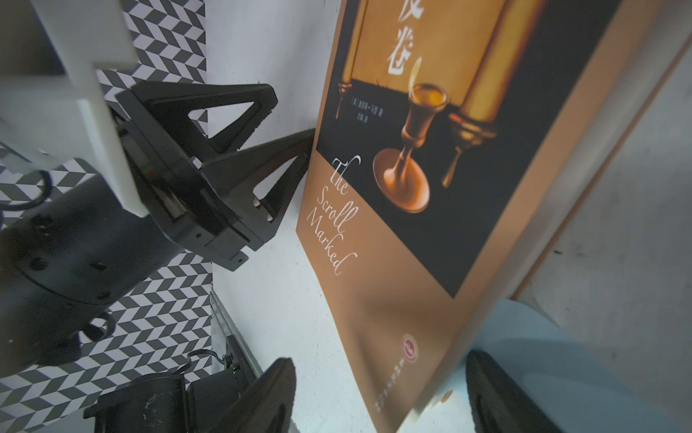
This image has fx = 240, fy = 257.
nearer item, the pale blue sheet at pixel (543,356) vs the spot at (79,175): The pale blue sheet at pixel (543,356).
the spot at (466,348) distance to camera: 85 millimeters.
the spot at (89,135) camera depth: 93 millimeters.
